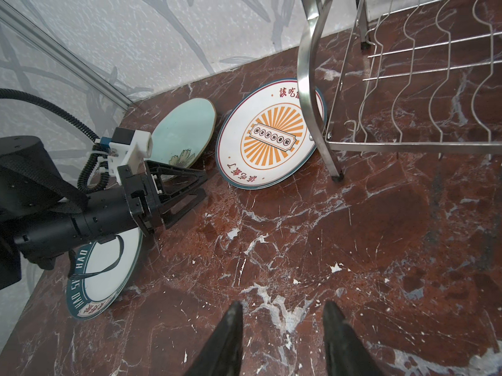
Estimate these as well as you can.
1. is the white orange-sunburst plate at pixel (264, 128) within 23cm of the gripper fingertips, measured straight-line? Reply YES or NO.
NO
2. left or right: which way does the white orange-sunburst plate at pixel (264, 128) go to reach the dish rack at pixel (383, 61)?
Right
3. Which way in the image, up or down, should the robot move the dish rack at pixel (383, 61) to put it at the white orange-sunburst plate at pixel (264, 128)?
Down
